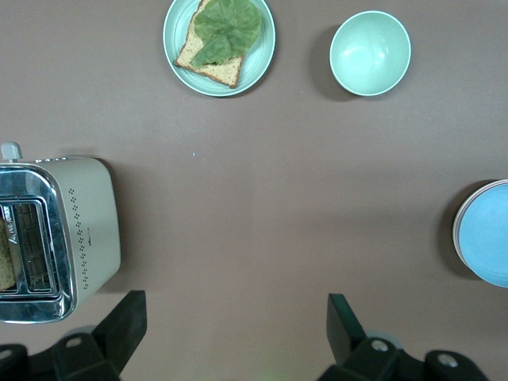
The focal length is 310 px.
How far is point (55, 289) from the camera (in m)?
0.47
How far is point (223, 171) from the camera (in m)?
0.60
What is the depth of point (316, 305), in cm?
65.0
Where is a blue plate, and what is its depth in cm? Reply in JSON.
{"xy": [480, 226], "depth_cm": 59.6}
